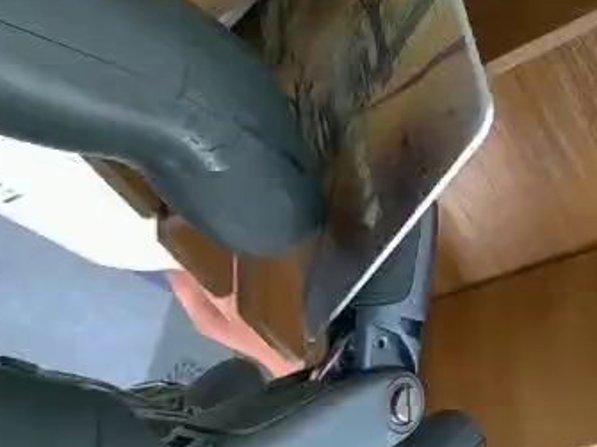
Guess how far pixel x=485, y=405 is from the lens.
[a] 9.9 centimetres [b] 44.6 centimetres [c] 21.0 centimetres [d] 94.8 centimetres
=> [c]
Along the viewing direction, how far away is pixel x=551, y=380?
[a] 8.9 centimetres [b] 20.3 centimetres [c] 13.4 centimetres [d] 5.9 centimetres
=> [b]
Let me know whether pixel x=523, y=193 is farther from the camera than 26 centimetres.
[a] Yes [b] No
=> [b]
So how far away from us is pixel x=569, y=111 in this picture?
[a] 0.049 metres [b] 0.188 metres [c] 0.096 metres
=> [b]
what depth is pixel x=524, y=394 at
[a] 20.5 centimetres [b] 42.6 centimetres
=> [a]
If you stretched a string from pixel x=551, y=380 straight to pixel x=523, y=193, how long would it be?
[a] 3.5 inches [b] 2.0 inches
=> [b]
